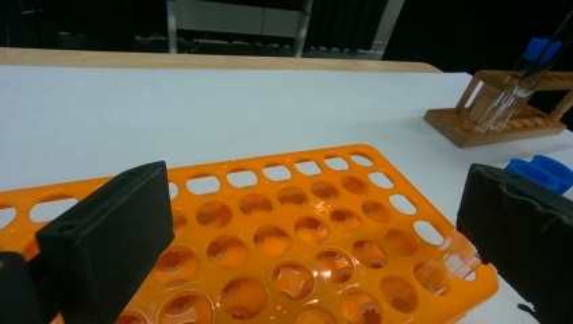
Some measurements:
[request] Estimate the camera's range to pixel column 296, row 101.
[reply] 0.364 metres
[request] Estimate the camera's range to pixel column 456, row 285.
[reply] 0.143 metres
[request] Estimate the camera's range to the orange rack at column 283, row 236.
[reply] 0.151 metres
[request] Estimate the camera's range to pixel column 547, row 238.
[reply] 0.061 metres
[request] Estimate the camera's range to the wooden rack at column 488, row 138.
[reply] 0.368 metres
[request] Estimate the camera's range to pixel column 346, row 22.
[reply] 2.384 metres
